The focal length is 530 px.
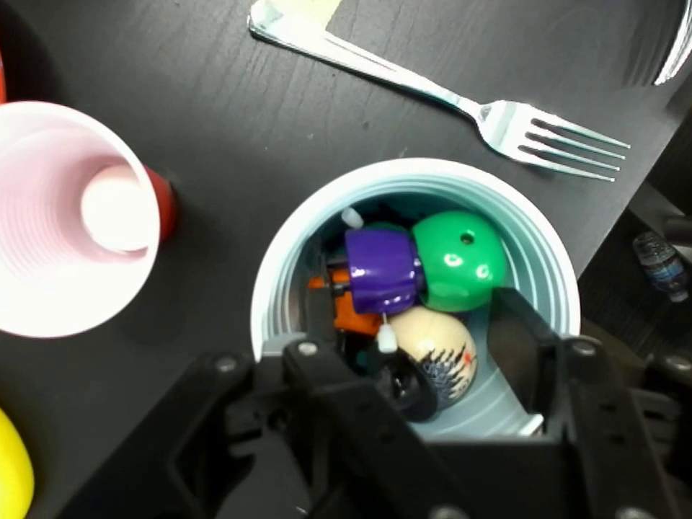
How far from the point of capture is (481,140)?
0.272 metres

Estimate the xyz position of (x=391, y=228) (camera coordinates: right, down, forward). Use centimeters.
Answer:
(1.5, -1.0, 17.9)

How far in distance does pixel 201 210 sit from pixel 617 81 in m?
0.218

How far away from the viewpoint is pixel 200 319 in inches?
10.82

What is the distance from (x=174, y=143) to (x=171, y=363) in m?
0.116

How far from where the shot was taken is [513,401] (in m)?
0.168

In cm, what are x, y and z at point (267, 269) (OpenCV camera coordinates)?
(-2.3, 0.3, 15.5)

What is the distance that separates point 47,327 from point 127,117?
0.130m

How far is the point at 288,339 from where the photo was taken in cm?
14.0

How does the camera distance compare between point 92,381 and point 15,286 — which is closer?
point 15,286

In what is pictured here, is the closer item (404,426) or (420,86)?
(404,426)

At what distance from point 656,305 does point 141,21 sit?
1.076 metres

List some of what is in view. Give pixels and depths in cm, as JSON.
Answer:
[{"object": "fork", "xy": [396, 71], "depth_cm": 26.4}, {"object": "green ball", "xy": [460, 261], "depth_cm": 16.3}, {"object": "cup", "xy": [418, 168], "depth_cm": 15.8}, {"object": "pale ball", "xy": [117, 209], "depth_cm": 24.9}]

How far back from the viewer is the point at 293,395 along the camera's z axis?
0.379 feet

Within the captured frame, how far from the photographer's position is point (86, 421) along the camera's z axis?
27.7 centimetres

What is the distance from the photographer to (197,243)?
271 millimetres

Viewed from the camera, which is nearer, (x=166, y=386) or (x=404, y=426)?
(x=404, y=426)

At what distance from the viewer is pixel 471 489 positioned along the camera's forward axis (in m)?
0.086
